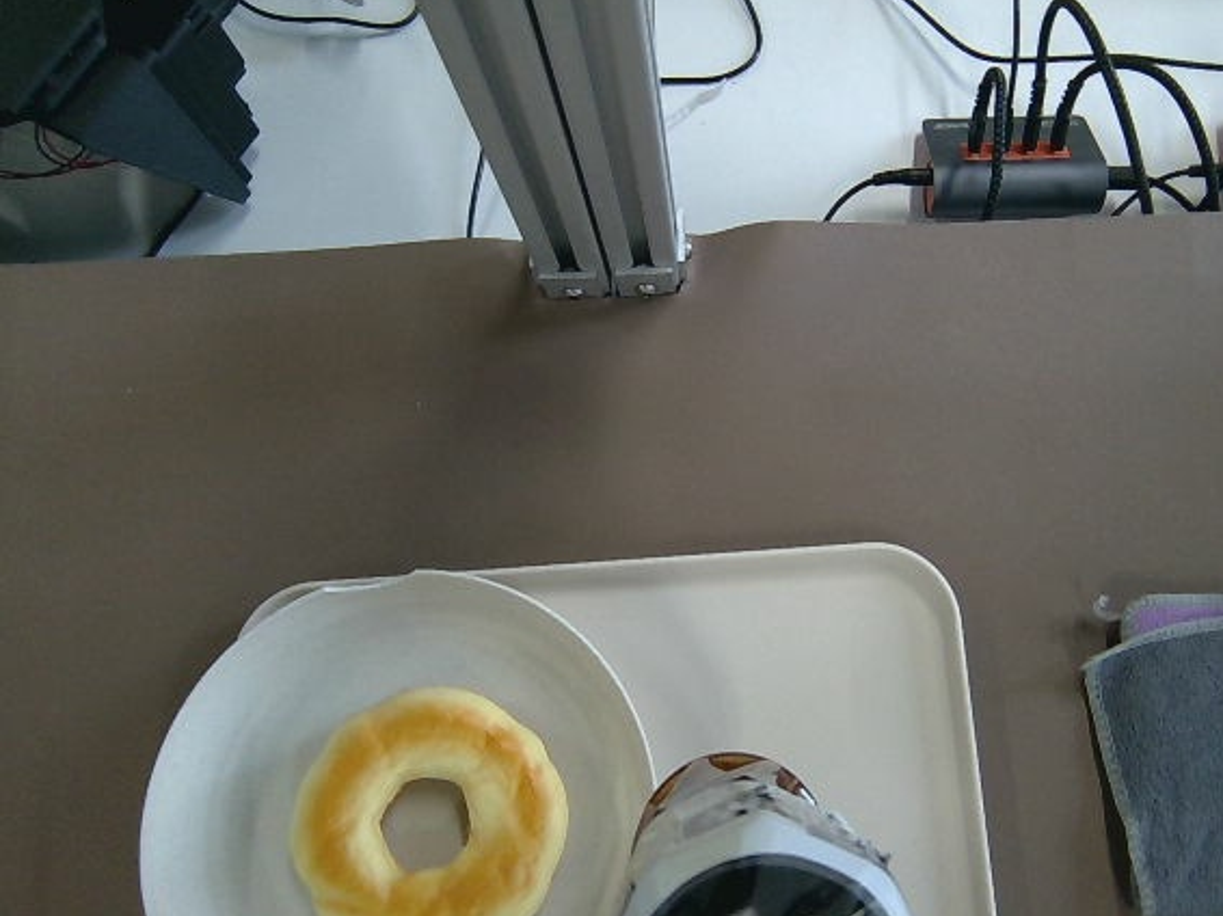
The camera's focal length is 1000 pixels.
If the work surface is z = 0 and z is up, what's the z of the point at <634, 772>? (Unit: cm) approximately 1.6 cm
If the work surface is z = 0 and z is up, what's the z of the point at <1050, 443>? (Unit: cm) approximately 0.0 cm
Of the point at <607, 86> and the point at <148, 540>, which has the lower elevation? the point at <148, 540>
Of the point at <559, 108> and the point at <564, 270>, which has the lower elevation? the point at <564, 270>
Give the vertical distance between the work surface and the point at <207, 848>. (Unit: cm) approximately 2.3 cm
